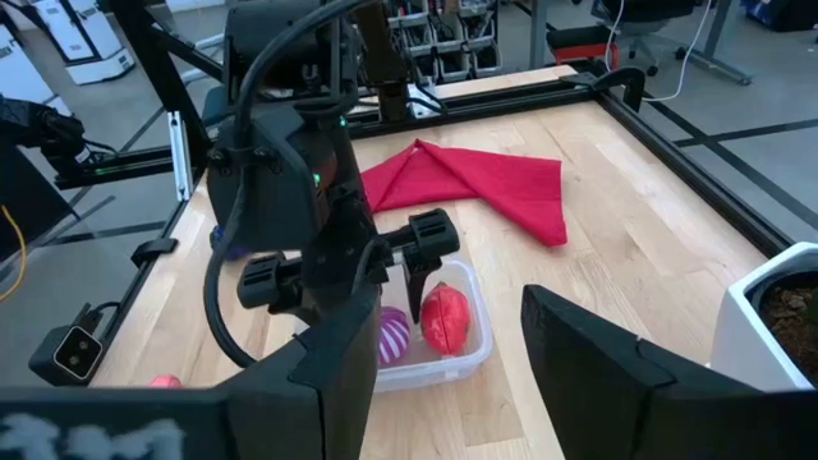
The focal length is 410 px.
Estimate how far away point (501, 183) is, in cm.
57.2
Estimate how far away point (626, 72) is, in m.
0.731
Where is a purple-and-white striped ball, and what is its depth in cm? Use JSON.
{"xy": [393, 344], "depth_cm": 37.0}
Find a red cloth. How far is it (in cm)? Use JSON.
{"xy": [432, 173], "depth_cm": 62.6}
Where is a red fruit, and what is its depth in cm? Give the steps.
Position in the image: (444, 308)
Opposite edges: (421, 318), (469, 318)
Span in the image = 469 - 421 = 48 px
Real span ≈ 4.5 cm
Distance = focal length * real span / span in the image = 410 * 4.5 / 48 = 38.4 cm
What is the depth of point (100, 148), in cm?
82.8
